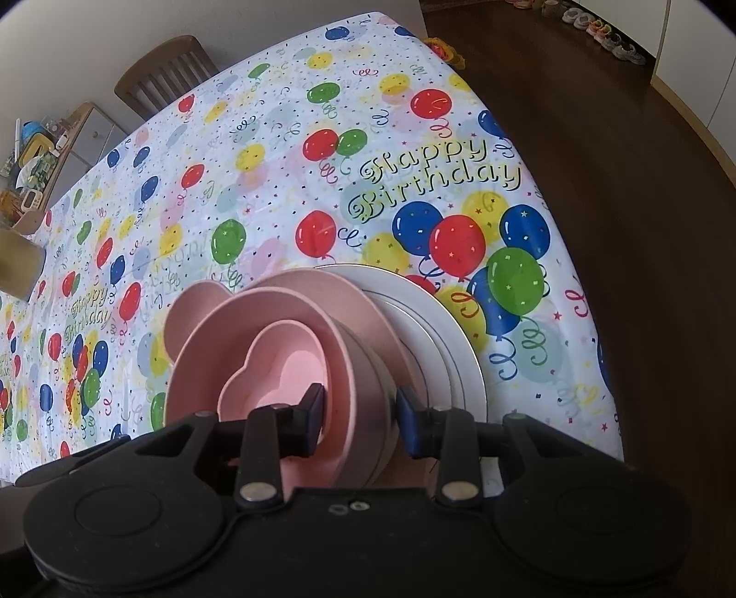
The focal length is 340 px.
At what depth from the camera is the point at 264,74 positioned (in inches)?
16.67

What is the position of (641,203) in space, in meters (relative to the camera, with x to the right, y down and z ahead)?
(1.000, -0.393, 0.868)

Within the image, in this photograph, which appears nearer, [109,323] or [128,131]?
[109,323]

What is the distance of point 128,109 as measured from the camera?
0.940 metres

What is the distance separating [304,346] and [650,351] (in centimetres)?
107.8

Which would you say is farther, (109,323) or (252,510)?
(109,323)

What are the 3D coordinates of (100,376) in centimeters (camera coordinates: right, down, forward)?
(-32.9, 8.0, 33.5)

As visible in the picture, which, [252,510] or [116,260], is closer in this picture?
[252,510]

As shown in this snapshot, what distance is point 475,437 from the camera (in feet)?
0.260

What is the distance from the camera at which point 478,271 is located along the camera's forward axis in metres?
0.238

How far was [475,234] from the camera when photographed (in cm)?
24.7

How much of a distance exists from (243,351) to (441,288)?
0.478ft

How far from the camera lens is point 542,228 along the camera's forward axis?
23.2 cm

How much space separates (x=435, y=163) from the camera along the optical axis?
0.278 meters

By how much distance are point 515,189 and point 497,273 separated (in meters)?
0.078

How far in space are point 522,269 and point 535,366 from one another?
2.80 inches

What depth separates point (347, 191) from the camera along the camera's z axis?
29.6cm

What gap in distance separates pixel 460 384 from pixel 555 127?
4.462 feet

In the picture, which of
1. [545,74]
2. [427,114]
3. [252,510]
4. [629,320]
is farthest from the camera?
[545,74]

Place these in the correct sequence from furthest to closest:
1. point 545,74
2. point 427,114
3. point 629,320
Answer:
point 545,74 > point 629,320 > point 427,114

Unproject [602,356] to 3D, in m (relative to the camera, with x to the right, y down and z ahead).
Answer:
(0.169, 0.030, 0.196)

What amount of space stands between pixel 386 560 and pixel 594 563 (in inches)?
1.31

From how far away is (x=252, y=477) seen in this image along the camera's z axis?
6.0 cm
